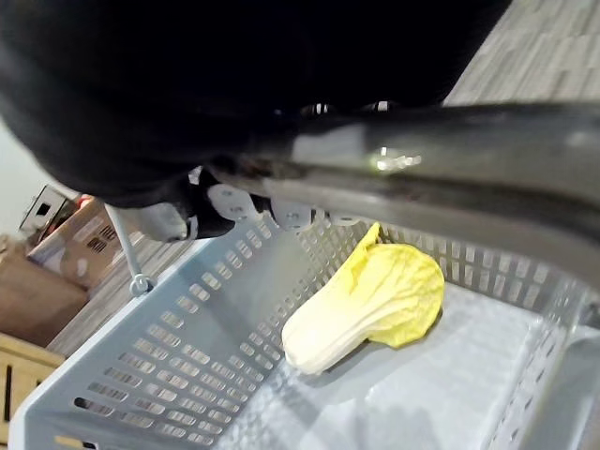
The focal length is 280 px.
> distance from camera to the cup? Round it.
I can't find the cup in this picture.
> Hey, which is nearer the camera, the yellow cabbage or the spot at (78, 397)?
The spot at (78, 397)
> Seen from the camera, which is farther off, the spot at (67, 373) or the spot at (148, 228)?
The spot at (67, 373)
